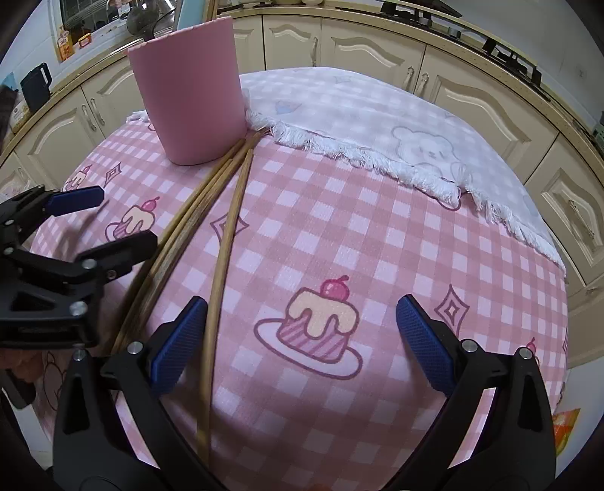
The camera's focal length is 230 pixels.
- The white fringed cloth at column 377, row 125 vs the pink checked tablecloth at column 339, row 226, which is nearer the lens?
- The pink checked tablecloth.
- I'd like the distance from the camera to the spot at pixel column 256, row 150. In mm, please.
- 178 millimetres.
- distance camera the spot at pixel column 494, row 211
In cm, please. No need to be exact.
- 14 centimetres.
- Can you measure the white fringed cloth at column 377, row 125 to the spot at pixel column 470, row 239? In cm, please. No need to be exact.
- 13 centimetres.
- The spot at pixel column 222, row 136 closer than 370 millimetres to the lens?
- Yes.
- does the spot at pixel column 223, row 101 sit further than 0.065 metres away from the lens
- Yes.
